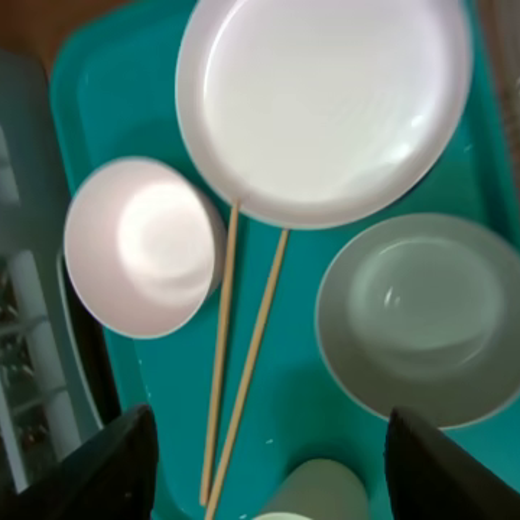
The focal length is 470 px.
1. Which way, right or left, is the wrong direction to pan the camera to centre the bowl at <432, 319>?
left
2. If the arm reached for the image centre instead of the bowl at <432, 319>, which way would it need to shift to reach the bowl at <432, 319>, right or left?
right
